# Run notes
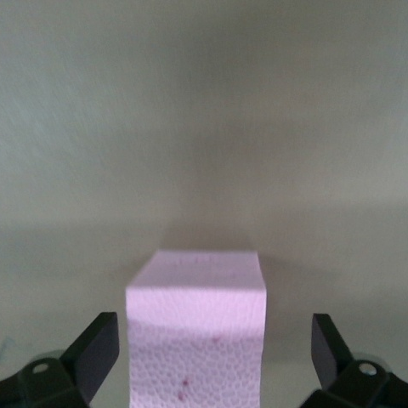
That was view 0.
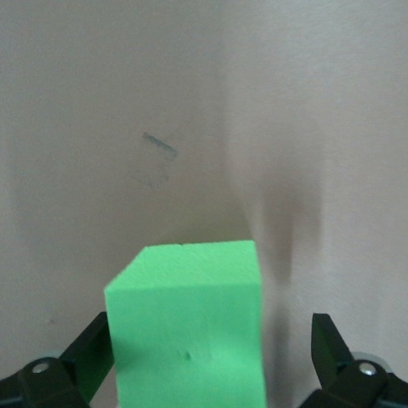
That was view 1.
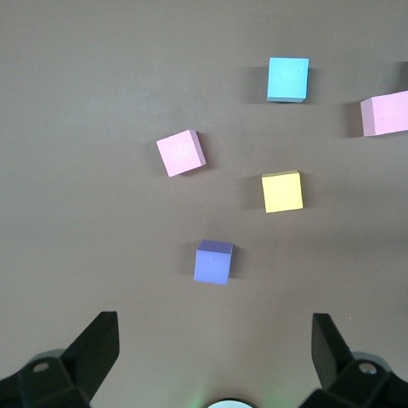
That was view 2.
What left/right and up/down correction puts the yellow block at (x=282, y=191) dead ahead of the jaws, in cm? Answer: right: 9, then up: 5
